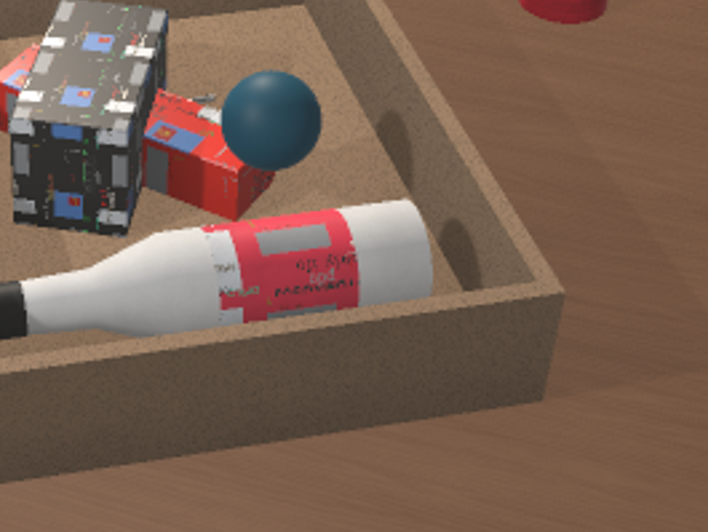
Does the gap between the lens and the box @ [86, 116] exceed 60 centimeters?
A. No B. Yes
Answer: B. Yes
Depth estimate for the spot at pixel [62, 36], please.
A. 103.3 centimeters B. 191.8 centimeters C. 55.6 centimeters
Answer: A. 103.3 centimeters
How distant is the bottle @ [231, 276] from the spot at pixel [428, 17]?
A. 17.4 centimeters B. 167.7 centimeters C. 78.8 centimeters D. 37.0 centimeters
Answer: D. 37.0 centimeters
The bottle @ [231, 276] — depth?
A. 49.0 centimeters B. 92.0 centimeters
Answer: B. 92.0 centimeters
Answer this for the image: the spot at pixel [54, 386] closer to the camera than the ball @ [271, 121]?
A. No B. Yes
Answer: B. Yes
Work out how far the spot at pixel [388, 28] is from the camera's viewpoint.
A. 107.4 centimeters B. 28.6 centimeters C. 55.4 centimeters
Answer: A. 107.4 centimeters
